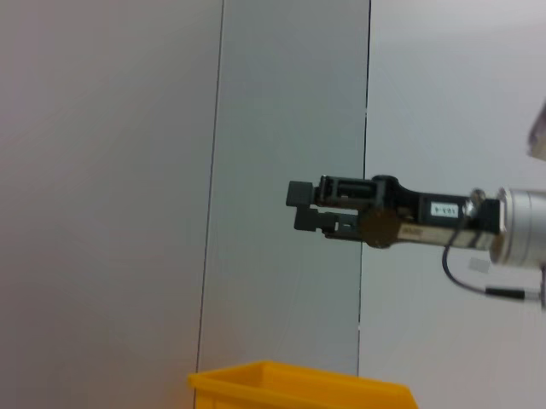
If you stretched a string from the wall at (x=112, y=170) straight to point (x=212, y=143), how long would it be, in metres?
0.154
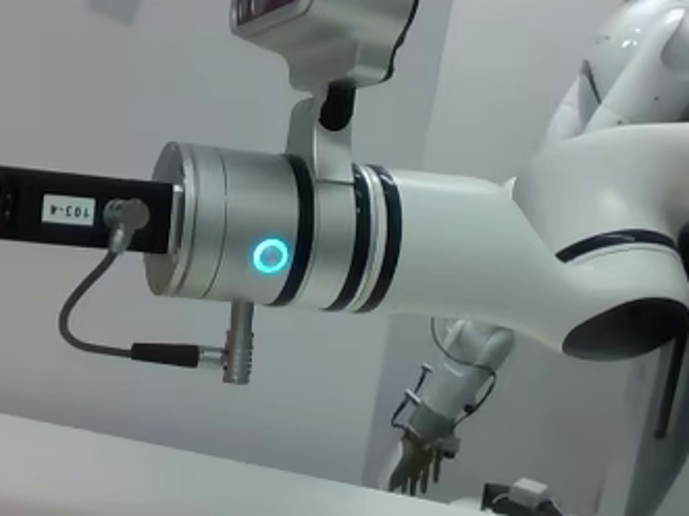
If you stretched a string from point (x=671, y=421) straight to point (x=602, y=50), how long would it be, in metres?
0.601
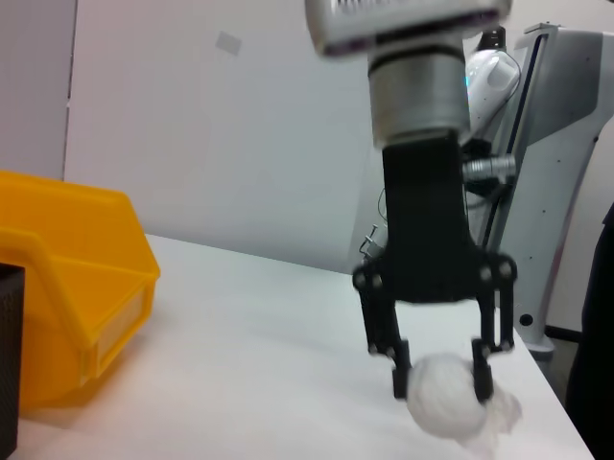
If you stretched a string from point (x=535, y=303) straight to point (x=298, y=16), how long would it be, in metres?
1.674
